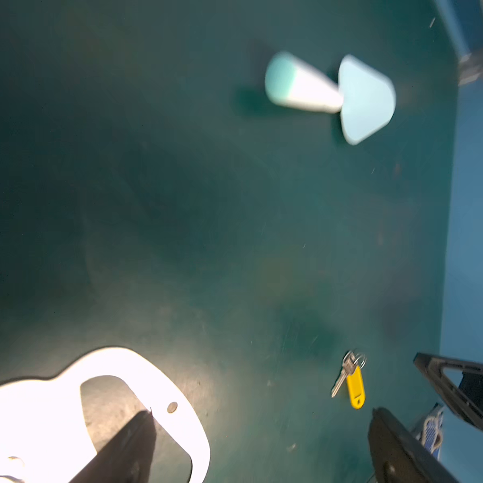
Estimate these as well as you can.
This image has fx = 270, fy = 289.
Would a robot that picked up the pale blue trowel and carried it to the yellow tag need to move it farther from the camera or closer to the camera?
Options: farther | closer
farther
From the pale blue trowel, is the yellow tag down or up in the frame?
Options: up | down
down
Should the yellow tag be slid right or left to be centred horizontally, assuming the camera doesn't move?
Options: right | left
left
